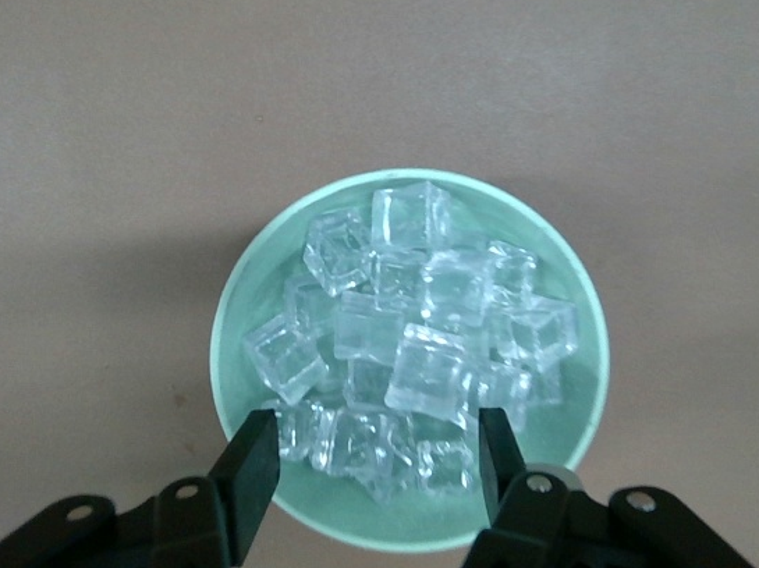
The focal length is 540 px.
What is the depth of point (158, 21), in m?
0.22
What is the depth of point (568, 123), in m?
0.22
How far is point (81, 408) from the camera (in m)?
0.24
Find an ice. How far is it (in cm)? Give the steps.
Location: (336, 248)
Edge pixels: (321, 216), (356, 286)
Apparent span = √((356 - 321)² + (286 - 216)²) = 78 px
Real span ≈ 2.8 cm
Distance from the camera = focal length · real span / apparent span = 540 · 2.8 / 78 = 19.4 cm
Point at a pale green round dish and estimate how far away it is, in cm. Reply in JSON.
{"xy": [417, 524], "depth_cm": 19.3}
